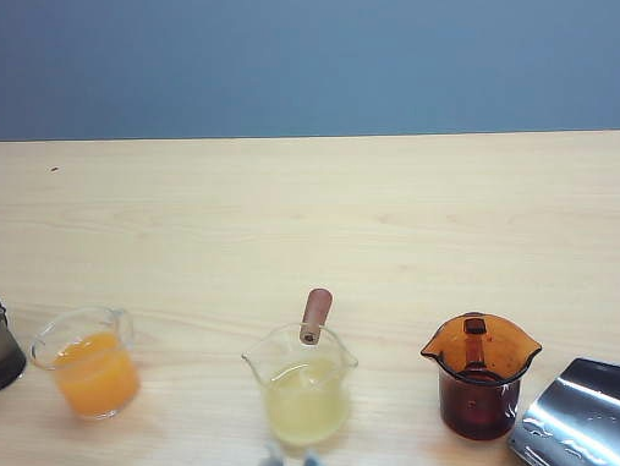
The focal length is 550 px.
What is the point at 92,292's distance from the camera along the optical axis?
0.537 metres

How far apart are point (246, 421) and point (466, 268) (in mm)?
232

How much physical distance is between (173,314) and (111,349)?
0.303ft

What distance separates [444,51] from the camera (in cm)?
65.6

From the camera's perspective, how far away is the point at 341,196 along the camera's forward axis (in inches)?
24.44

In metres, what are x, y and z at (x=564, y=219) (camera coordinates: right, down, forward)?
(0.247, -0.013, 0.528)

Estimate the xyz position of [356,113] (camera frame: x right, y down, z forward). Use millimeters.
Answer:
(61, -156, 727)

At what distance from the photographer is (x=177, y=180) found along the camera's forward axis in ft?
2.310

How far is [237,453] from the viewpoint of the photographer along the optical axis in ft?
1.214

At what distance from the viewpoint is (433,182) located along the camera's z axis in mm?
617

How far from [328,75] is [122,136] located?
0.323 meters

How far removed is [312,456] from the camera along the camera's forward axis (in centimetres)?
35.8

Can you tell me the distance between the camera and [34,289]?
0.556m

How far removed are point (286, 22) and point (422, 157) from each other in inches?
8.95

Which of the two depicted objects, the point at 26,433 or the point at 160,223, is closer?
the point at 26,433

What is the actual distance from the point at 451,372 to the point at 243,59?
1.717 ft

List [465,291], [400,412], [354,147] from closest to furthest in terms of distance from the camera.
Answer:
1. [400,412]
2. [465,291]
3. [354,147]

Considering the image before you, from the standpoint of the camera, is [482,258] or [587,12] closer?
[482,258]

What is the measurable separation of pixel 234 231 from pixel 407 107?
284 mm

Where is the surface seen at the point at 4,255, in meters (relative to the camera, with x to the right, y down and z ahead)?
(-0.323, 0.024, 0.615)

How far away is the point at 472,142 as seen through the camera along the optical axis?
0.681 metres

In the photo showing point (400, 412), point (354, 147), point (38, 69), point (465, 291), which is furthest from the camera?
point (38, 69)

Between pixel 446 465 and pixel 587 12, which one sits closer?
pixel 446 465
